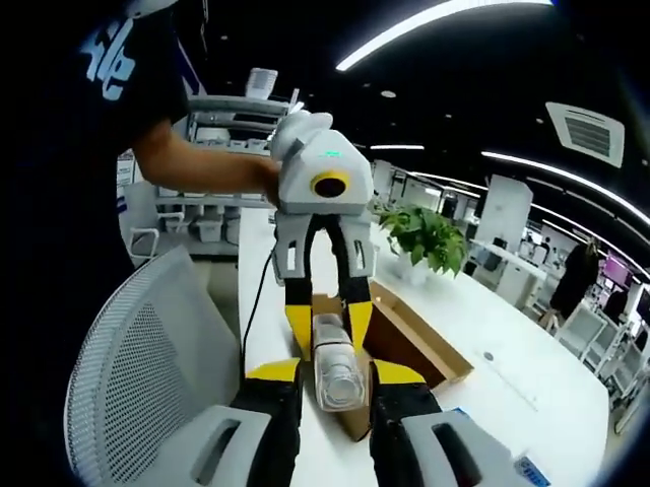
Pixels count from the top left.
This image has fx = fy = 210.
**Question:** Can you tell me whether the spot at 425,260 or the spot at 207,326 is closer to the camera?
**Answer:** The spot at 207,326.

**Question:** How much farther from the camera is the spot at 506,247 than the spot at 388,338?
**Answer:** Roughly 354.4 centimeters.

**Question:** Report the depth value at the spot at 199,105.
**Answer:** Roughly 153.7 centimeters.

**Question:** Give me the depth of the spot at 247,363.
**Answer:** Roughly 33.7 centimeters.

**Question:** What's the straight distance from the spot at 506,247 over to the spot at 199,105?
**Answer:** Roughly 624.7 centimeters.

